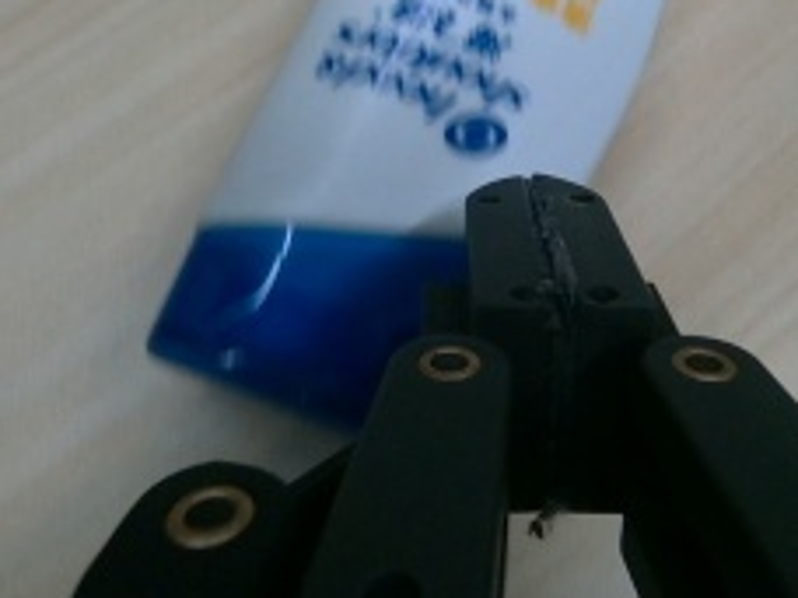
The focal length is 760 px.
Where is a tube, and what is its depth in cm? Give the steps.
Location: (470, 54)
Edge pixels: (315, 3), (601, 158)
Size in pixels = sqrt((601 - 315)**2 + (158 - 3)**2) = 325 px
Physical size ~ 6.3 cm
Depth = focal length * physical size / size in pixels = 760 * 6.3 / 325 = 14.7 cm
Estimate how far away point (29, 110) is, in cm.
15.3
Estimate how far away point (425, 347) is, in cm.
7.5
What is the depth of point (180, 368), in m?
0.13
